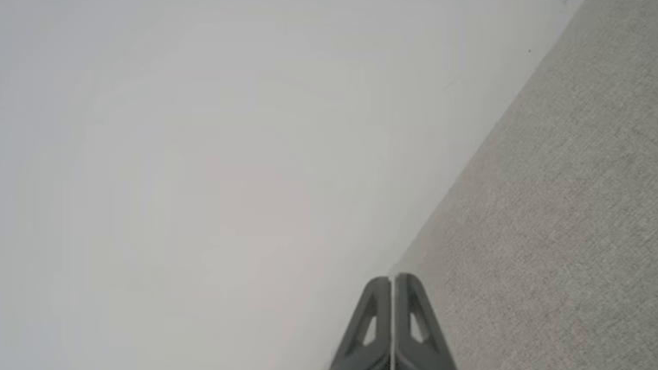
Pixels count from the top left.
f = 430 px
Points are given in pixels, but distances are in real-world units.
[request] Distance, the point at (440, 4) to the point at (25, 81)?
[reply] 46.4 cm
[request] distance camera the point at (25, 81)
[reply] 51.6 cm
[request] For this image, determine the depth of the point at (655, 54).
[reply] 23.0 cm
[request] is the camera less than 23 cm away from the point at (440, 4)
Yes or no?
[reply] No
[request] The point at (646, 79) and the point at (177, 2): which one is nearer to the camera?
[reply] The point at (646, 79)
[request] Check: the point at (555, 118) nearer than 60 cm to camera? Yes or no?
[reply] Yes
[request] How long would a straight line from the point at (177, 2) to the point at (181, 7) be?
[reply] 0.6 cm
